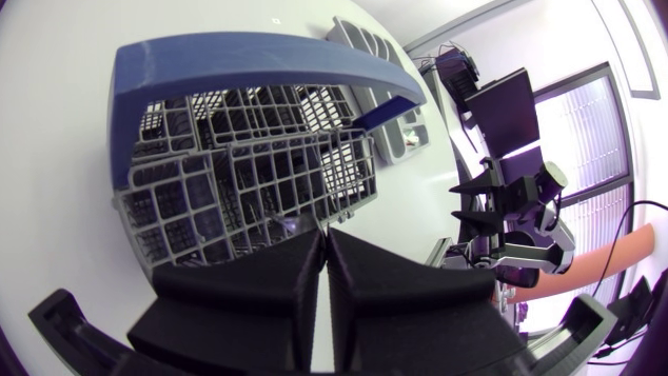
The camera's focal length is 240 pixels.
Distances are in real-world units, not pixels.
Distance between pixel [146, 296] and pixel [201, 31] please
Approximately 35.8 cm

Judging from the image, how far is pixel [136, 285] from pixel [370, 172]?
Approximately 26.8 cm

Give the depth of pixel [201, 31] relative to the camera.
Approximately 26.0 cm

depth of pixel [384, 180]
Approximately 49.0 cm

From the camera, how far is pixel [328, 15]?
Approximately 52.6 cm

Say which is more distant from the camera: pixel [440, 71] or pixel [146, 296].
Pixel [440, 71]

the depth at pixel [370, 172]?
Approximately 24.4 cm

